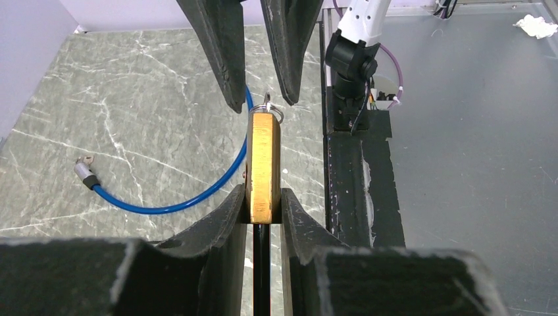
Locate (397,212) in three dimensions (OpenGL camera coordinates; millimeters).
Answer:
(203, -90, -482)

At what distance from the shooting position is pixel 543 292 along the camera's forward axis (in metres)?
0.413

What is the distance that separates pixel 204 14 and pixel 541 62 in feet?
2.597

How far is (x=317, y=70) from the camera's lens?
656 millimetres

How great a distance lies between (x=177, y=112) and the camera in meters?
0.629

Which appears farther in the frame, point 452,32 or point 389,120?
point 452,32

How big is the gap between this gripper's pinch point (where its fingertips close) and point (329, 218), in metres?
0.367

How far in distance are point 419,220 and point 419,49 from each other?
0.417 m

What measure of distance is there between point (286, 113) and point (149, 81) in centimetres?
35.0

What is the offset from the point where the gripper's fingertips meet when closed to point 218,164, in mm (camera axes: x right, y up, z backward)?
(-112, 9, -410)

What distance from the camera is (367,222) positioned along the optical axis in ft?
1.576

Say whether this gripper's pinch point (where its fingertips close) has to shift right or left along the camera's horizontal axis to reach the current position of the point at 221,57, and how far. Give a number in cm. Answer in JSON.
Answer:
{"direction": "left", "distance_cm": 2.1}

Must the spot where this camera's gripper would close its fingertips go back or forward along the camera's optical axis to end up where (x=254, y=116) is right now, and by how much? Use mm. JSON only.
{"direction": "back", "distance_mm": 34}

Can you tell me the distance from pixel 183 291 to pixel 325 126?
0.555m

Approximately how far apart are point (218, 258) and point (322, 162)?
0.487m

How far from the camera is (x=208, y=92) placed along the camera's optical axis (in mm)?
650

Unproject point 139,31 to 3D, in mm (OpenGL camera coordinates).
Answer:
(-383, 355, -778)

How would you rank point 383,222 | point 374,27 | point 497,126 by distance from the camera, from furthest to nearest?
point 497,126, point 383,222, point 374,27

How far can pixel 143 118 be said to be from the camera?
2.064 ft

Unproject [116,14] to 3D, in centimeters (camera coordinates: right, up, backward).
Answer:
(-45.5, 41.0, -79.2)

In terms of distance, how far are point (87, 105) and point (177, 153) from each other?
0.282m

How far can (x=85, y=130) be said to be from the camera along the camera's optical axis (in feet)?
2.058

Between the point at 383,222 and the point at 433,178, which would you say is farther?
the point at 433,178

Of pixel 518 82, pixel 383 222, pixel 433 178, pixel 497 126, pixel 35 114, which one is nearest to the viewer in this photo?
pixel 383 222

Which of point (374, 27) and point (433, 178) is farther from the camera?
point (433, 178)

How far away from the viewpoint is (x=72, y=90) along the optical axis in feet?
2.262

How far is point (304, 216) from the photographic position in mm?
103
